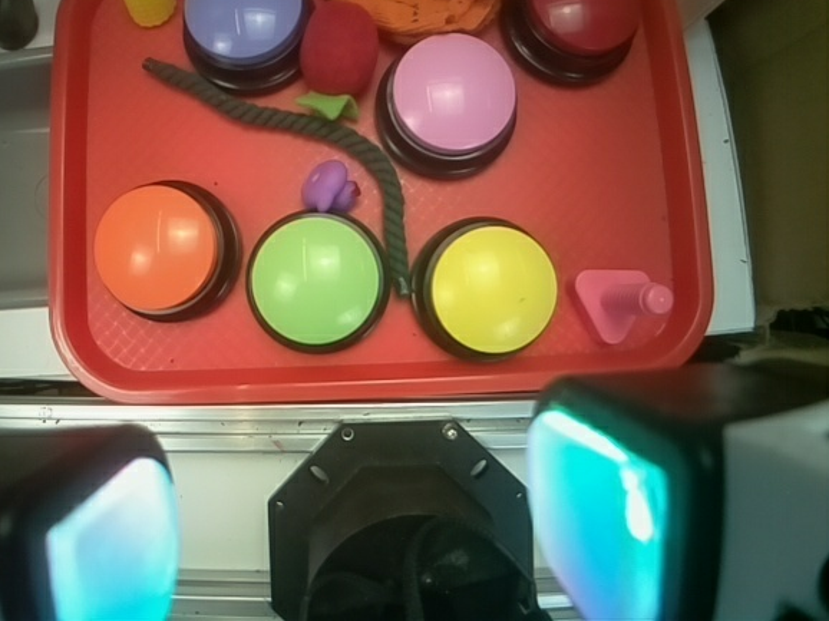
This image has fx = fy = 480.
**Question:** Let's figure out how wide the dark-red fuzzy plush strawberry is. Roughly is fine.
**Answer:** Roughly 4 centimetres.

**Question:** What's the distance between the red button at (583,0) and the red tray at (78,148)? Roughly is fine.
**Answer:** About 32 centimetres apart.

